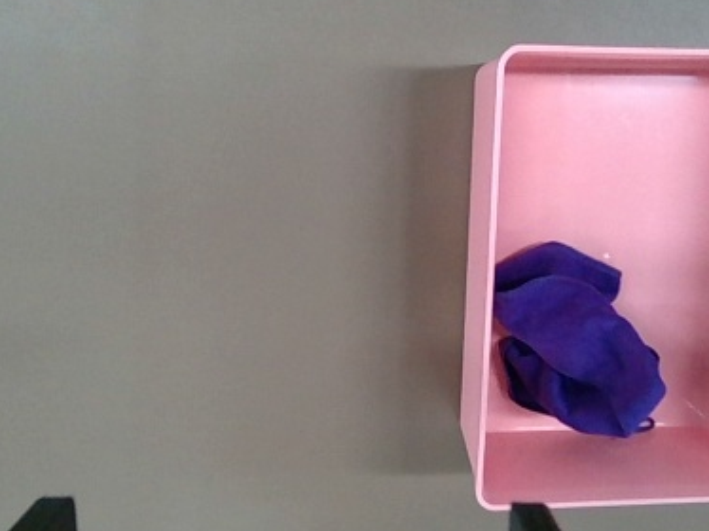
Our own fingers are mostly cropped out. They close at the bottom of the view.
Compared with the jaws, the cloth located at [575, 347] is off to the right.
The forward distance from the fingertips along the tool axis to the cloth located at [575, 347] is 38.0 cm.
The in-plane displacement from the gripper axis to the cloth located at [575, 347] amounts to 18.4 cm right and 5.7 cm down.
